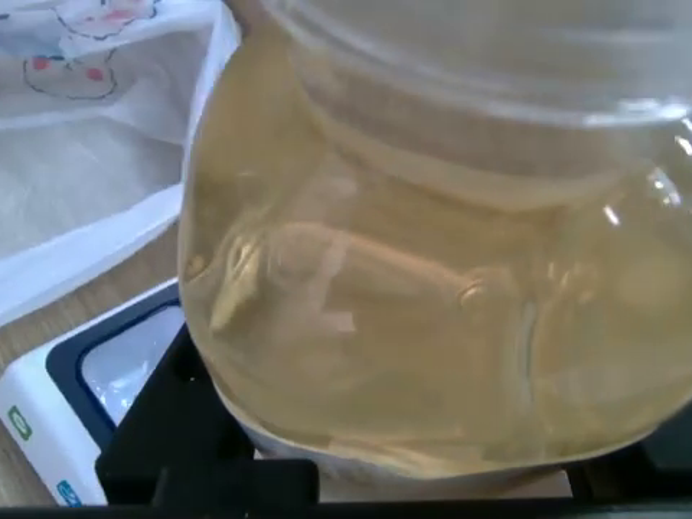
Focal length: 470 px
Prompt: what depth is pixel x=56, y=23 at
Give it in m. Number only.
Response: 0.326

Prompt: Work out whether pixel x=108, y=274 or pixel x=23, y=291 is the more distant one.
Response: pixel x=108, y=274

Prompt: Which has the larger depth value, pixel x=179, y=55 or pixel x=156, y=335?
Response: pixel x=179, y=55

